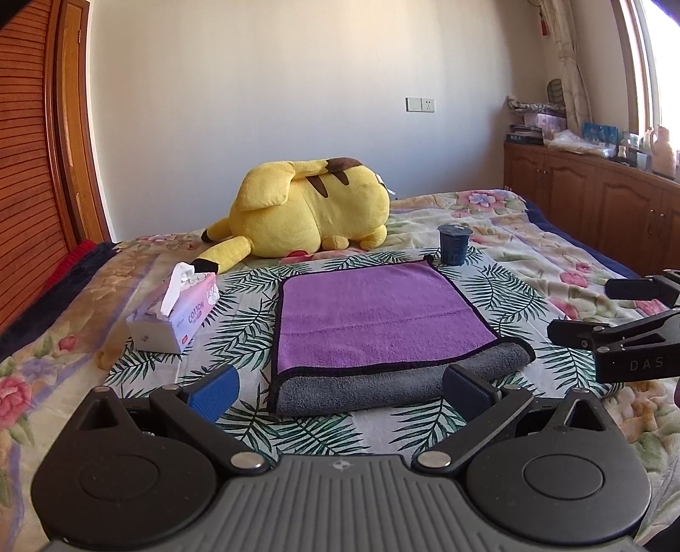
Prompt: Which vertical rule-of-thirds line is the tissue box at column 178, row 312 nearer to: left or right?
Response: Left.

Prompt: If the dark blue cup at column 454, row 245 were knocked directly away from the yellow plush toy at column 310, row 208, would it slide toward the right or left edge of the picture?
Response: Right.

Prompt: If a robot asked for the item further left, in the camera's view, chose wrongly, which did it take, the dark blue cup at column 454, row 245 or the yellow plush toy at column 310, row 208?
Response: The dark blue cup.

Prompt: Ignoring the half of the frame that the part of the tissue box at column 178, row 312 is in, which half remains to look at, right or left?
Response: Right.

